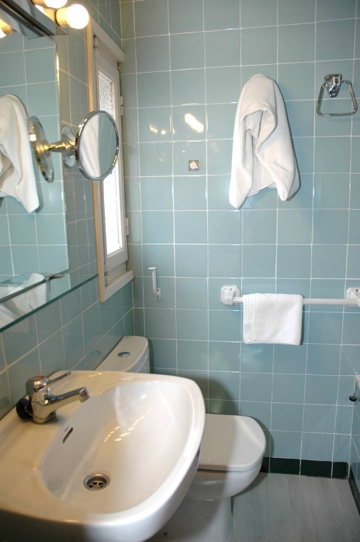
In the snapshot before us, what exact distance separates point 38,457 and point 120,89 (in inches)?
65.6

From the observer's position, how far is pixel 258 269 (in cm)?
198

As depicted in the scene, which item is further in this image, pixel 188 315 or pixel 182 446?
pixel 188 315

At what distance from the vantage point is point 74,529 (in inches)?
27.3

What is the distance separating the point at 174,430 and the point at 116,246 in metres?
1.08

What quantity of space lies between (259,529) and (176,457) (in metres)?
1.12

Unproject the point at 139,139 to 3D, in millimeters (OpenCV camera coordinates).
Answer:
(-197, -640, 1958)

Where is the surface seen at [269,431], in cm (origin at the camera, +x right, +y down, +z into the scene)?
(47, 84, 212)

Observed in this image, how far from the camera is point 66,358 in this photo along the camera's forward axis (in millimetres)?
1338

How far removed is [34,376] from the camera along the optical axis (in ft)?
3.64

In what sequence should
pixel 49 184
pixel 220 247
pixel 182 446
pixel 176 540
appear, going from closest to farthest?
1. pixel 182 446
2. pixel 49 184
3. pixel 176 540
4. pixel 220 247

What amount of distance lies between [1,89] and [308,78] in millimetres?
1384

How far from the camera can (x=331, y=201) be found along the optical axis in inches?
74.1

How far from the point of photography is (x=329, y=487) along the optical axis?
80.2 inches

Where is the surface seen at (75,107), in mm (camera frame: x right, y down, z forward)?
(-365, -571, 1411)

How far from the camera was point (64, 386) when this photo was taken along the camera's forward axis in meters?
1.16

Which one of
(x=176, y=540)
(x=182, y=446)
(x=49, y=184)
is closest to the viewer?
(x=182, y=446)

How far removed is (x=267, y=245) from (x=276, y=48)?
0.88 meters

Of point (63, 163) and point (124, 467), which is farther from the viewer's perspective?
point (63, 163)

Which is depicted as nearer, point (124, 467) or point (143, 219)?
point (124, 467)

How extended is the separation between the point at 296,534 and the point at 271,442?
0.45 meters

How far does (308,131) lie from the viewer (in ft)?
6.05

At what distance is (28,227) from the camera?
108 centimetres
